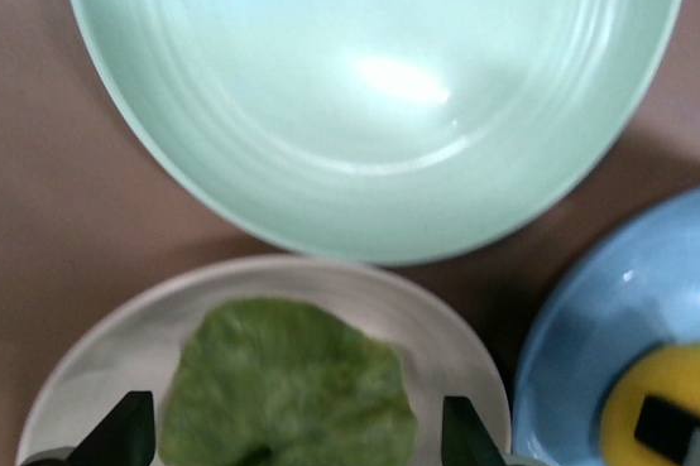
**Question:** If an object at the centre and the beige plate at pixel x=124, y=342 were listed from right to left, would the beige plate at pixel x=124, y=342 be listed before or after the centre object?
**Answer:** After.

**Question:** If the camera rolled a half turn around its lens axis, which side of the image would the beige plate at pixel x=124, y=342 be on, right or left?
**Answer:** Right.

